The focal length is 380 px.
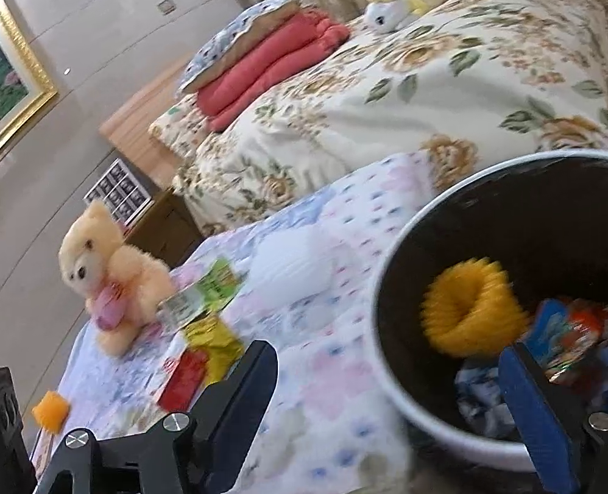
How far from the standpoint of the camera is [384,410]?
0.200 m

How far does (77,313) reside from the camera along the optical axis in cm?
154.0

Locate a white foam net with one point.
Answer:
(290,265)

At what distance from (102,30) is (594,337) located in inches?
86.45

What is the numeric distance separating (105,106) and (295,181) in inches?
49.35

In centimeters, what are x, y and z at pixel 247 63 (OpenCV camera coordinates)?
(-23.2, -65.1, 123.5)

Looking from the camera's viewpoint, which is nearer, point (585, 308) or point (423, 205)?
point (585, 308)

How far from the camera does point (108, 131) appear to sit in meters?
1.505

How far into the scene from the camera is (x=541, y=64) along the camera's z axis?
0.477m

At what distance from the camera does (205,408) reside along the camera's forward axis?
8.6cm

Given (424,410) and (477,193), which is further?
(477,193)

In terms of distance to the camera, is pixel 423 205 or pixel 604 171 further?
pixel 423 205

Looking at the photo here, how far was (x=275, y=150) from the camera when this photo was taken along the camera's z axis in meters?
1.029

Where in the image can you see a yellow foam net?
(467,310)

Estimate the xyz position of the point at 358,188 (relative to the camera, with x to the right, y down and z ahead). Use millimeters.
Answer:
(60, -65, 412)

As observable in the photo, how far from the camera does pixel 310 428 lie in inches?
8.90

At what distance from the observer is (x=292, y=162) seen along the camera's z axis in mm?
998

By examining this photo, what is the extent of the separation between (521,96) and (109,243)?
67.1 cm

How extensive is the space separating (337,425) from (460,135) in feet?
1.875
